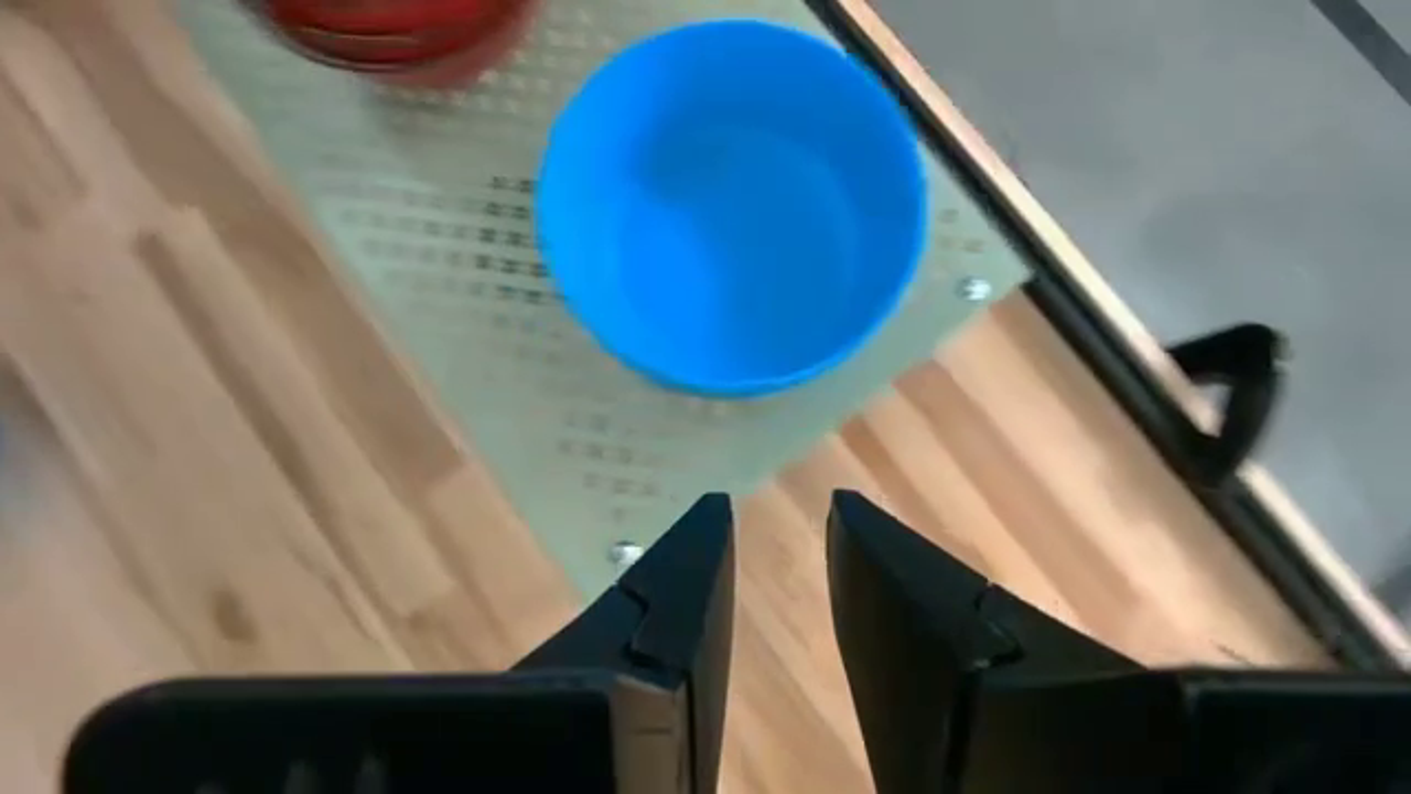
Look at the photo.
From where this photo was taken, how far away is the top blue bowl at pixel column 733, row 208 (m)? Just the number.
0.260
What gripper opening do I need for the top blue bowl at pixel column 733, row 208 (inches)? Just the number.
4.6
